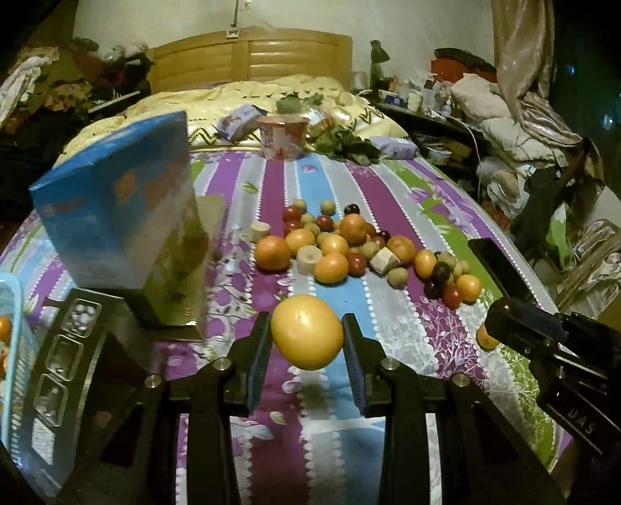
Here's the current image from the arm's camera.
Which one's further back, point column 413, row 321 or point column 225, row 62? point column 225, row 62
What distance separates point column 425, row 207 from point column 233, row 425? 18 inches
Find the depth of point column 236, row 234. 12 inches
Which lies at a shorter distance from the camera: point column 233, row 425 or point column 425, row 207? point column 233, row 425
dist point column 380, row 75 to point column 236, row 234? 66 inches
